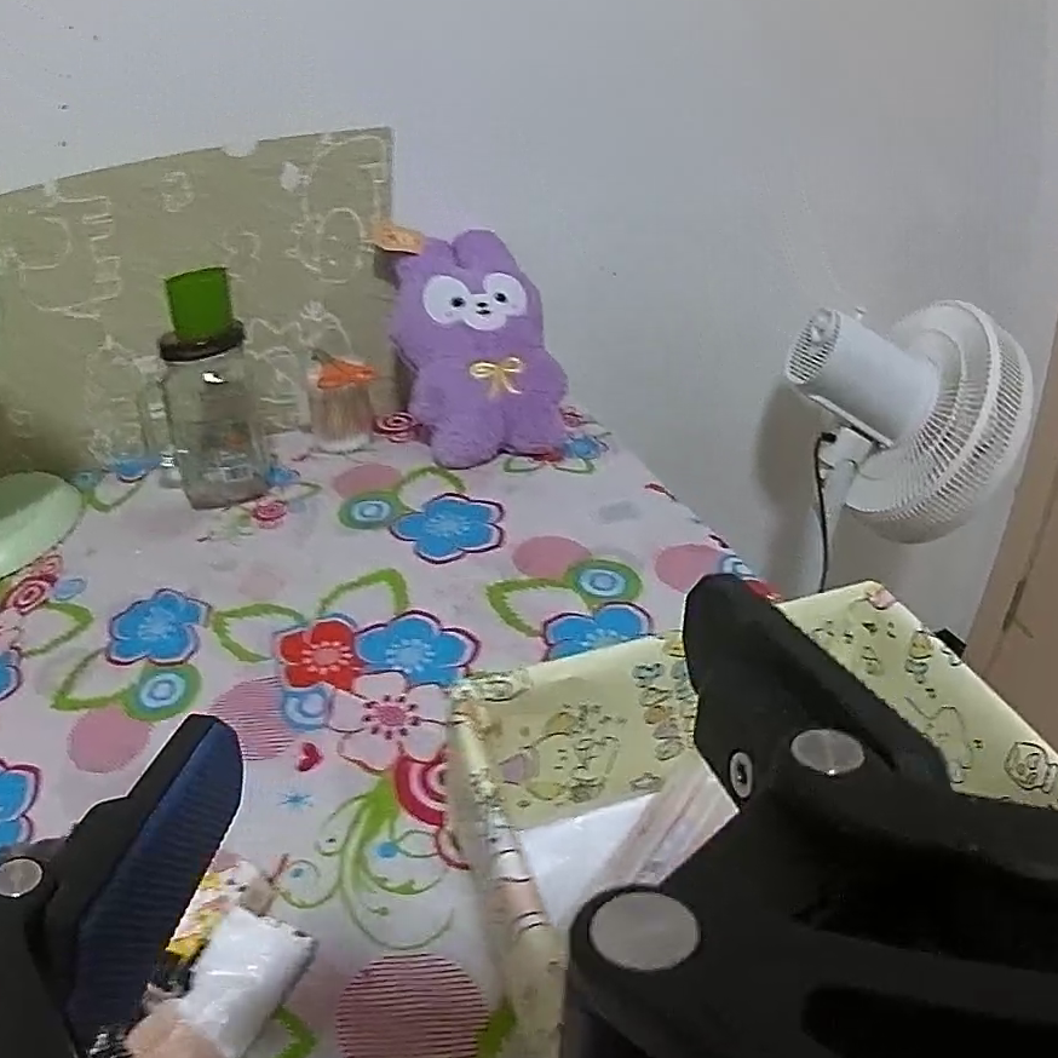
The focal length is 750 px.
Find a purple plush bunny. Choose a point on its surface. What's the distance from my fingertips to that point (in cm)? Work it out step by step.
Where the fingertips would meet: pixel (516, 713), depth ≈ 13.1 cm
Purple plush bunny: pixel (465, 325), depth ≈ 60.9 cm
Ahead = object depth − fingertip depth = 60.9 − 13.1 = 47.8 cm
Right of the fingertips ≈ -4.3 cm
Down from the fingertips ≈ -19.7 cm
Straight-line distance = √(ahead² + right² + down²) = √(47.8² + (-4.3)² + (-19.7)²) = 51.9 cm
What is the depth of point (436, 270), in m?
0.631
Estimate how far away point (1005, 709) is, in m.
0.228
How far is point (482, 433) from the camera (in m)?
0.609
